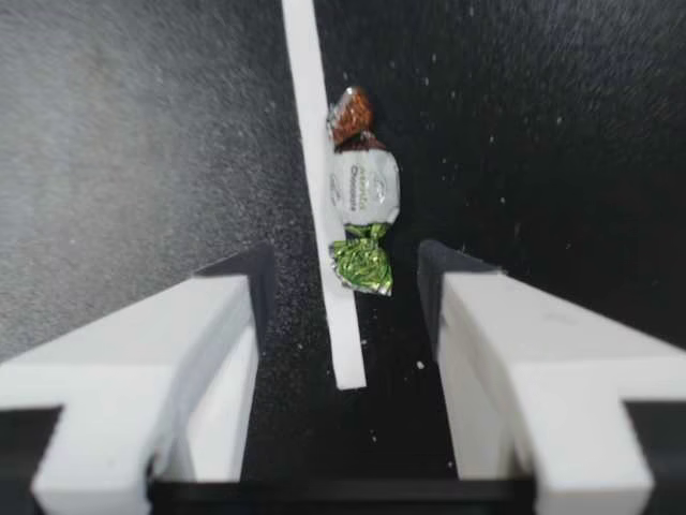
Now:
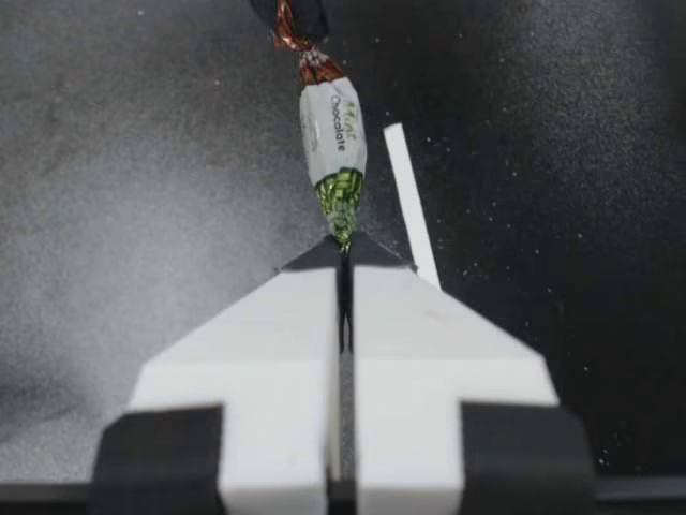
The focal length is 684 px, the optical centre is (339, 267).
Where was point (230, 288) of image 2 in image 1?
[15, 179]
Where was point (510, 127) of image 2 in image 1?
out of view
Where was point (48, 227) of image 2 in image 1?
out of view
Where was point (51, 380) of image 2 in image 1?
out of view
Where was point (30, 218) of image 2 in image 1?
out of view
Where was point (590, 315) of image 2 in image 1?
[559, 270]
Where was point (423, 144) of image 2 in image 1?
out of view
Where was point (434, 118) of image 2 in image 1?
out of view
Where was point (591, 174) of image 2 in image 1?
[589, 52]
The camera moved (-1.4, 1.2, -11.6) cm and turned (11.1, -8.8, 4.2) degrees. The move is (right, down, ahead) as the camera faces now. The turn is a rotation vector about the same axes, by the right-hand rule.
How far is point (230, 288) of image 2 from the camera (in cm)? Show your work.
Same point in image 1: (15, 179)
Lens distortion: small
With the camera's turn undone = (15, 179) rotated by (-11.1, 8.8, -4.2) degrees = (136, 332)
Disparity in x = 136 − 230 = -94 px
Pixels from centre = 136 − 339 = -203 px
Depth = (focal length × move right − pixels from centre × move ahead) / disparity = (684 × (-1.4) − (-203) × (-11.6)) / (-94) = (-957.6 − 2354.8) / (-94) = -3312.4 / (-94) = 35.2 cm
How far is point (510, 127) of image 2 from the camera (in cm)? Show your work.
Same point in image 1: out of view, so can't triangulate
Estimated depth ≈ 32.6 cm
